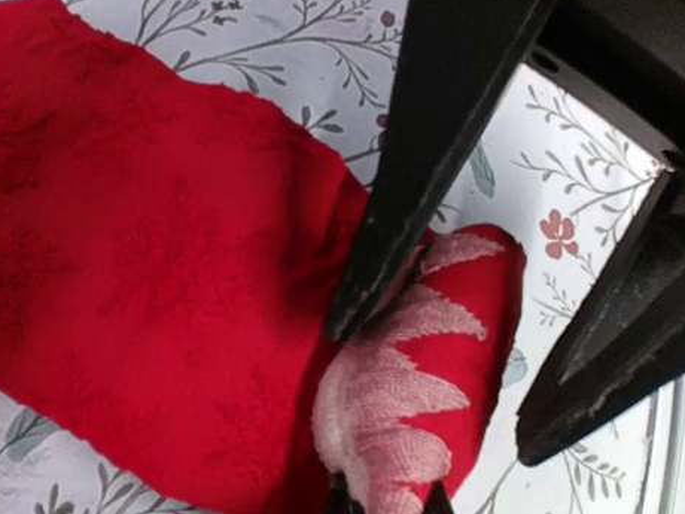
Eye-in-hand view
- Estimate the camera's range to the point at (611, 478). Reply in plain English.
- The point at (611, 478) is at a depth of 0.136 m.
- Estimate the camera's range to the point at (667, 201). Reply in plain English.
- The point at (667, 201) is at a depth of 0.088 m.
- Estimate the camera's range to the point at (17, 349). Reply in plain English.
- The point at (17, 349) is at a depth of 0.084 m.
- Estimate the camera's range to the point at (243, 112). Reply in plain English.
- The point at (243, 112) is at a depth of 0.120 m.
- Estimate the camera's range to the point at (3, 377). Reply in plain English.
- The point at (3, 377) is at a depth of 0.082 m.
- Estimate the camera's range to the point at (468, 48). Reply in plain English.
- The point at (468, 48) is at a depth of 0.066 m.
